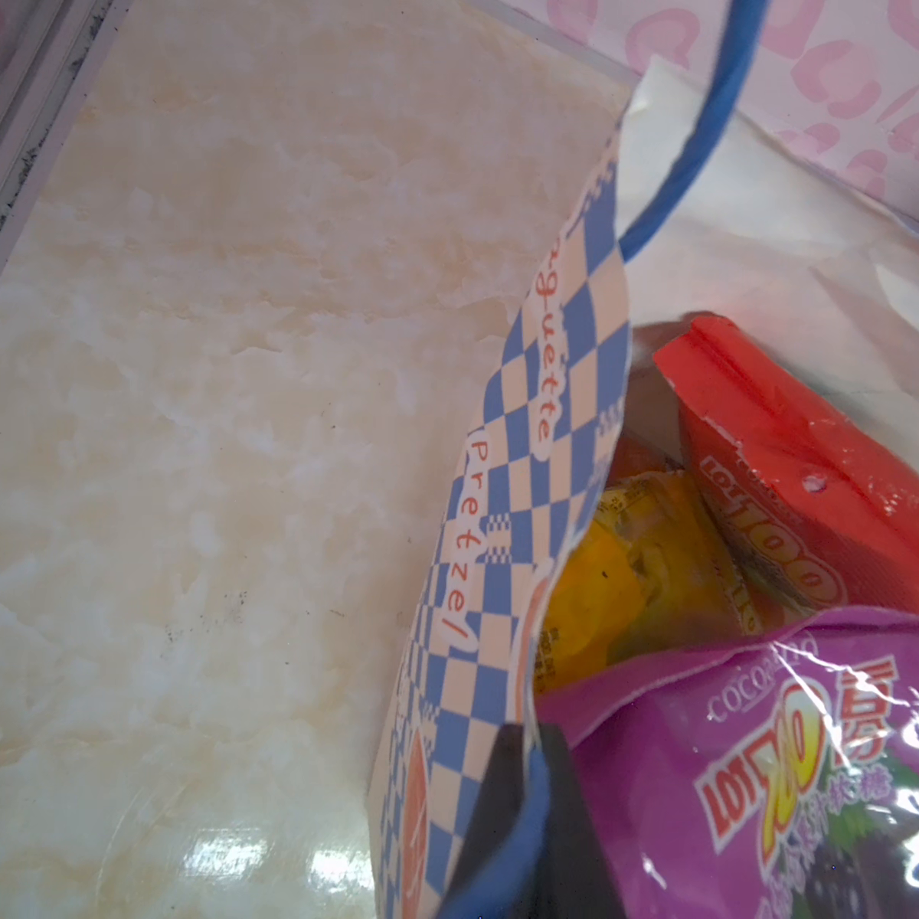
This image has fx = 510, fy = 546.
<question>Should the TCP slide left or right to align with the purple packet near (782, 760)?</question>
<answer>right</answer>
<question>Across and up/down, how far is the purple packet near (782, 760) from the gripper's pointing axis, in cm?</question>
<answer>right: 6.5cm / down: 3.2cm</answer>
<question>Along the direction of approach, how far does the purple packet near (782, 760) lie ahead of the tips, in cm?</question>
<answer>2.1cm</answer>
